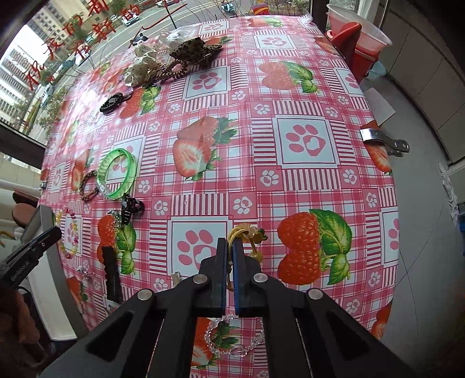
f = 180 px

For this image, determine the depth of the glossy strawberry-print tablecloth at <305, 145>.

~191 millimeters

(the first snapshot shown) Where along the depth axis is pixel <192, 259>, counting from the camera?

~186 millimeters

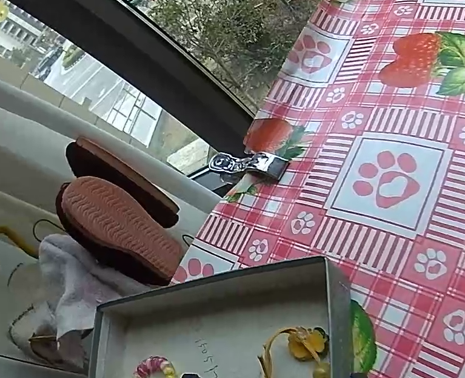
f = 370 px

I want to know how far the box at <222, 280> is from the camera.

~236 millimeters

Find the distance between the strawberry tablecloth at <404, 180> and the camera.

~228 millimeters

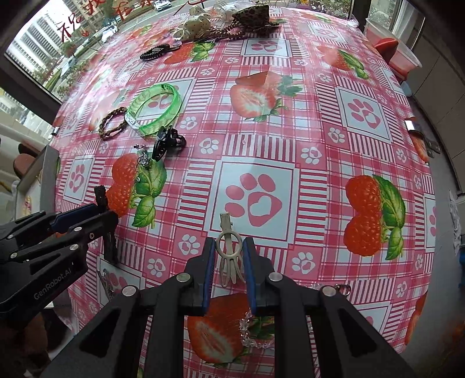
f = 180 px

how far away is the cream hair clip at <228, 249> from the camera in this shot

~126 millimeters

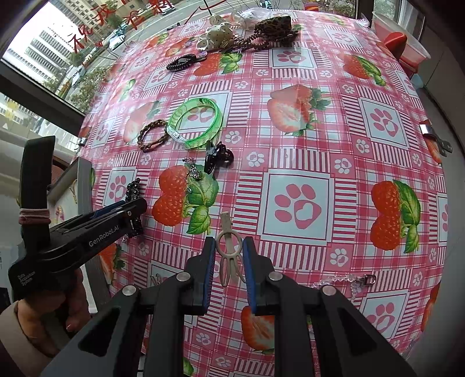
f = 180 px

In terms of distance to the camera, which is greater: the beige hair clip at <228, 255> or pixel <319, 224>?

pixel <319, 224>

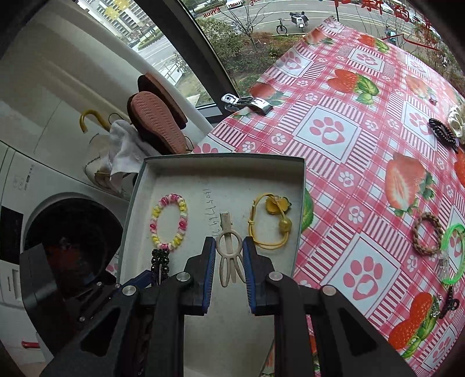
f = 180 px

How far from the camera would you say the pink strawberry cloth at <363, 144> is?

~167 millimeters

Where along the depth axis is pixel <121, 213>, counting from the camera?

~729 millimeters

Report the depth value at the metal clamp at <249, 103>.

~251 millimeters

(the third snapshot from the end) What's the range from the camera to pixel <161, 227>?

~159 millimeters

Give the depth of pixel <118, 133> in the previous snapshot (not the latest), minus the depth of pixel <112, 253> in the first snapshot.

84 millimeters

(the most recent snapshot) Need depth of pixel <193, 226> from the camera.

~214 millimeters

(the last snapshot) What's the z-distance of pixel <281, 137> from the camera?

~215 millimeters

